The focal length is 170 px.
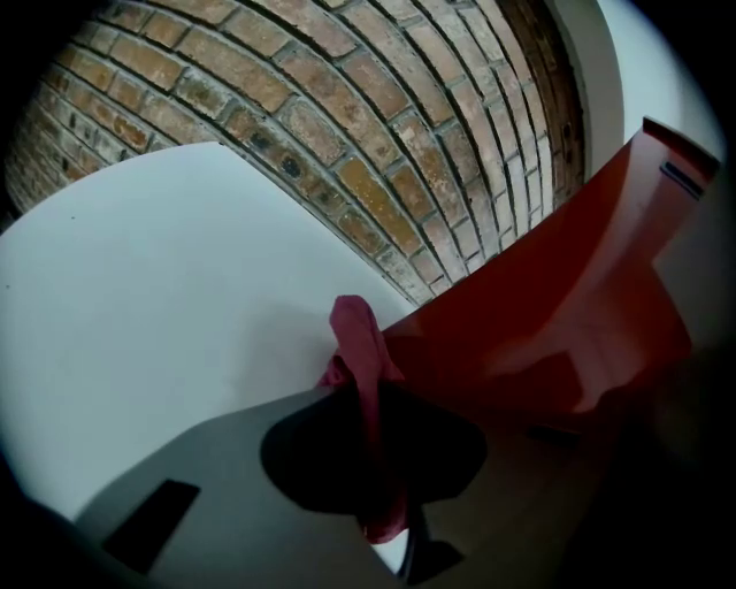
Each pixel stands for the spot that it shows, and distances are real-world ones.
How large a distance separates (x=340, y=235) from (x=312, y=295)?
0.165 metres

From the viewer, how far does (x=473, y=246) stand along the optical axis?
39.4 cm

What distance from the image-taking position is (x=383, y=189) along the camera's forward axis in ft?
0.877

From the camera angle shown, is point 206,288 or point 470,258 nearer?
point 206,288

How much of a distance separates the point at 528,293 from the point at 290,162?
0.322m

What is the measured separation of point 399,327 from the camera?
14.9cm

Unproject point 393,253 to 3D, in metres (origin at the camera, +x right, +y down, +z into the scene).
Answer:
(0.057, -0.095, 0.370)

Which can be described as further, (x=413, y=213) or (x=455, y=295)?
(x=413, y=213)

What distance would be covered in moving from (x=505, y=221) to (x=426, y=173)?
264 millimetres

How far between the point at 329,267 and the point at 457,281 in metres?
0.392

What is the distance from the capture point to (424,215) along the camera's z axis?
1.033ft

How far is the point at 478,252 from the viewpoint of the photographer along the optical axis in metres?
0.410

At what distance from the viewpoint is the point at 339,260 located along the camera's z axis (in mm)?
283

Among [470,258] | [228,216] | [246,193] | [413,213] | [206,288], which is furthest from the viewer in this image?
[470,258]

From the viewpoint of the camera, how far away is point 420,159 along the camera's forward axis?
23.7 cm

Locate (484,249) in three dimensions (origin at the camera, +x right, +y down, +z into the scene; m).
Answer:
(0.313, -0.129, 0.405)

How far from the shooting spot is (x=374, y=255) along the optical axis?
36.5 cm

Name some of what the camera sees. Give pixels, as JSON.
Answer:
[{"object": "red cloth", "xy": [360, 345]}]
